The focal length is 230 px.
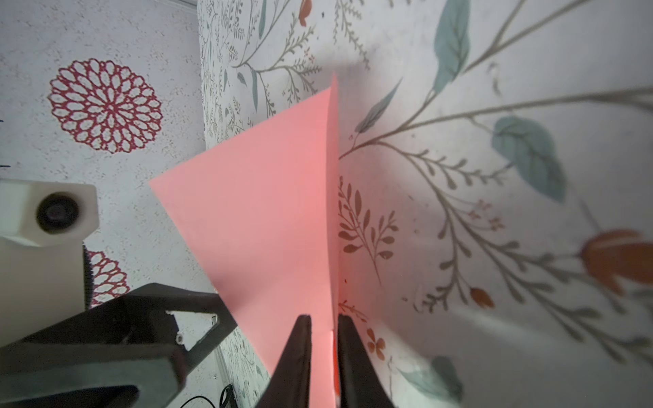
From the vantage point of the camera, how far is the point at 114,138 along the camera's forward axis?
0.471 m

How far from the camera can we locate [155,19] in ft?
1.594

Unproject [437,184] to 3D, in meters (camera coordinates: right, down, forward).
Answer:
(0.038, -0.004, 0.077)

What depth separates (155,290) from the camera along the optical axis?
5.94 inches

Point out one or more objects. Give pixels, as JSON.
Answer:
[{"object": "plane", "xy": [269, 211]}]

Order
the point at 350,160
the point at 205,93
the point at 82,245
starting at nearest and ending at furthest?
the point at 350,160 → the point at 82,245 → the point at 205,93

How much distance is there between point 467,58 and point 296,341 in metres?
0.098

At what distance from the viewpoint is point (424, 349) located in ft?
0.281

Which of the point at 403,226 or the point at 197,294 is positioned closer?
the point at 403,226

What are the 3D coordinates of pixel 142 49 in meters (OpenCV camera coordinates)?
(-0.385, -0.295, 0.480)

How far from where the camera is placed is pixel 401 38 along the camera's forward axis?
8.5cm

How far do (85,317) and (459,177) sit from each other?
7.69 inches

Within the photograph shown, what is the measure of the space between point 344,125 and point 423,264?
70mm

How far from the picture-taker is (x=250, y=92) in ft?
0.749

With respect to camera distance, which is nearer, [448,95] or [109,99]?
[448,95]

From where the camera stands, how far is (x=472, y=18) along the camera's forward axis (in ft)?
0.214

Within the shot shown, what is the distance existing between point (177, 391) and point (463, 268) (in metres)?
0.112

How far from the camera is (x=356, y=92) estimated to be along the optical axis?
0.106 meters
